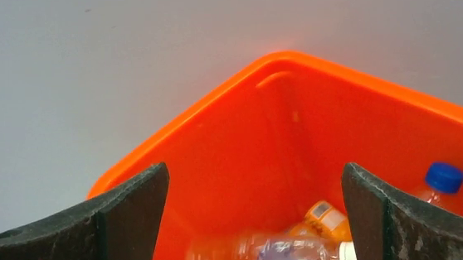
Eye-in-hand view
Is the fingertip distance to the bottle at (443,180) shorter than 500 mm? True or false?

True.

